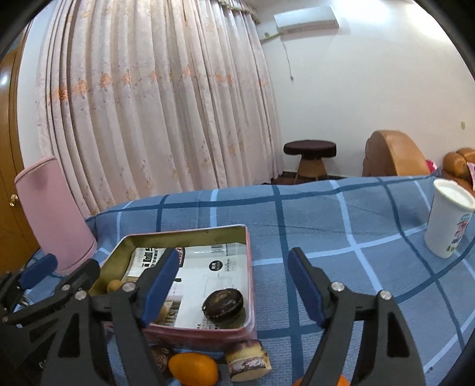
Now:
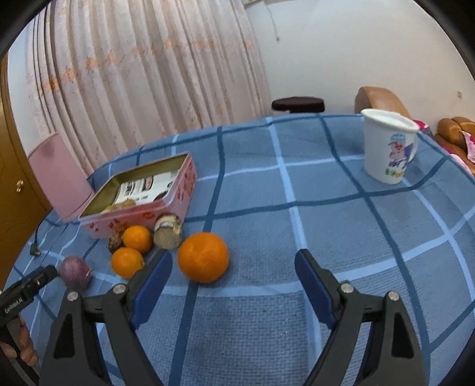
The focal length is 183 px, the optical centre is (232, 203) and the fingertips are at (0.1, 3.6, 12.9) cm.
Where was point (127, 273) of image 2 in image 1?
out of view
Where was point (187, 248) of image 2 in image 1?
out of view
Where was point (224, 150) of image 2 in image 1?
[285, 222]
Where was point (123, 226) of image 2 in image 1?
[160, 340]
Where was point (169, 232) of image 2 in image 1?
[259, 371]
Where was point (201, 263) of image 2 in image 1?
out of view
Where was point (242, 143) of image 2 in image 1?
[309, 215]
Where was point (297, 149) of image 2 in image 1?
[366, 224]
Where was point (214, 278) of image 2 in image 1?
out of view
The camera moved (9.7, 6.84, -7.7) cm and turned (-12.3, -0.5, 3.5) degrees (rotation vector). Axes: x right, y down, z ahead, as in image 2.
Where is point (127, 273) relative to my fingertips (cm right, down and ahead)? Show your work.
In image 1: out of view, so can't triangulate
Depth ≈ 16.4 cm
Right of the camera ≈ -11.4 cm
Down from the camera ≈ 7.6 cm
From the fingertips = (right, down, depth) - fingertips = (-11.4, 7.6, 16.4) - (0.1, 3.6, 12.9) = (-11.5, 4.0, 3.5) cm
Would closing now pinch that exact spot? no
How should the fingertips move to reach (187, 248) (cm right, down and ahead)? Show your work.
In image 1: out of view, so can't triangulate
Depth ≈ 15.4 cm
Right of the camera ≈ -4.0 cm
Down from the camera ≈ 4.0 cm
From the fingertips = (right, down, depth) - fingertips = (-4.0, 4.0, 15.4) - (0.1, 3.6, 12.9) = (-4.1, 0.4, 2.5) cm
Would closing now pinch that exact spot? no
